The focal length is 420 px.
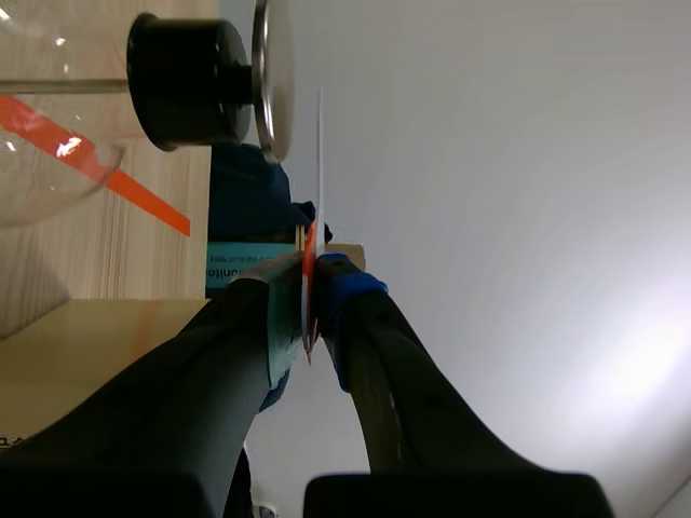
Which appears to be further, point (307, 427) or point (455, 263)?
point (307, 427)

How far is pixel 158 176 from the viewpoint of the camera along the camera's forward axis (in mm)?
402

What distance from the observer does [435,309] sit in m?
1.334

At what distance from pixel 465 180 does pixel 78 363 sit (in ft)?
3.332

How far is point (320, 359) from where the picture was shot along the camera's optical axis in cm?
144.9

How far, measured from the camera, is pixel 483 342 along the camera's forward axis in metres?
1.423

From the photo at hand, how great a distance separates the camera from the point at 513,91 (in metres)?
0.966

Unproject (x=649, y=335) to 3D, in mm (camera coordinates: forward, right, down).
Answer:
(1411, 1005, 268)

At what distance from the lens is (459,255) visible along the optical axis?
1.218 meters

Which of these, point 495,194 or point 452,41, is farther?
point 495,194

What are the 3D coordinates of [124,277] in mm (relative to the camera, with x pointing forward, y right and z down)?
(341, -185, 18)

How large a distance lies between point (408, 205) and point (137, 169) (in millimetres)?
832

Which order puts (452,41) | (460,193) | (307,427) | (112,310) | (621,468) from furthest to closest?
(621,468), (307,427), (460,193), (452,41), (112,310)

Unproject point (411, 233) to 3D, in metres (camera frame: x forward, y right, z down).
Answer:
(1.174, 0.165, -0.062)

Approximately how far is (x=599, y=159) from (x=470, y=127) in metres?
0.354

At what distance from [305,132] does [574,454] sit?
5.912 feet

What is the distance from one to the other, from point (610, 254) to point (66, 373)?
1.360 metres

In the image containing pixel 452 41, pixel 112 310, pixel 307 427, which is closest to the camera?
pixel 112 310

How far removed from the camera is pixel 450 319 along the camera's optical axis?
1.362 meters

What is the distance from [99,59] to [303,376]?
1316 millimetres

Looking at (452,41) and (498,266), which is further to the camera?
(498,266)

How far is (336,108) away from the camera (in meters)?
0.975

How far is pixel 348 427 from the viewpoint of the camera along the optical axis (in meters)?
1.679
